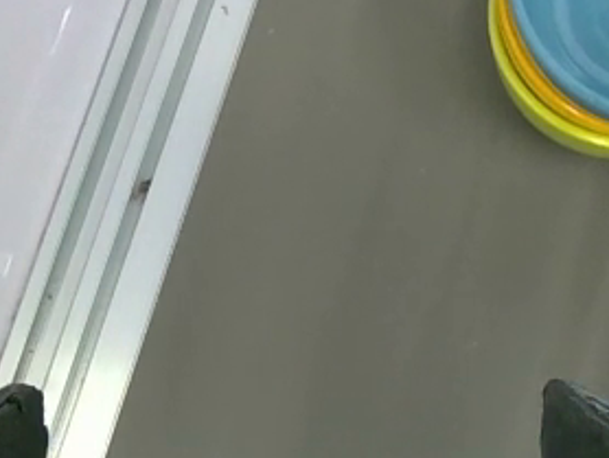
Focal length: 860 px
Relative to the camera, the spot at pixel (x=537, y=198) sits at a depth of 38 cm.
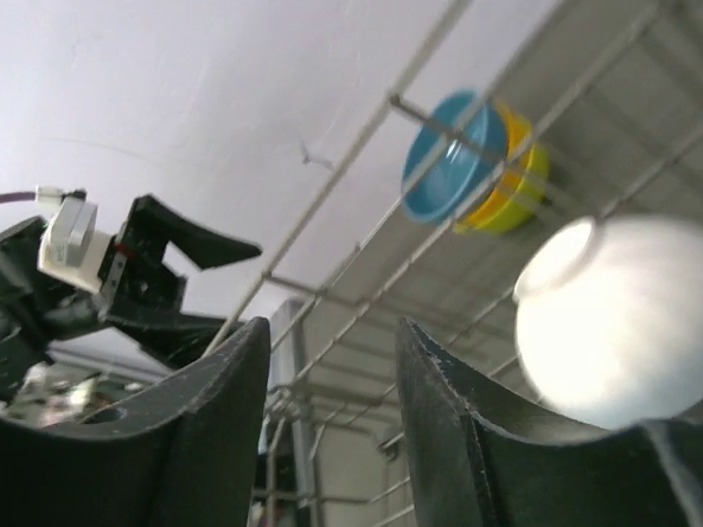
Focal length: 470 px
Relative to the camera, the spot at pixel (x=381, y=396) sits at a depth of 50 cm.
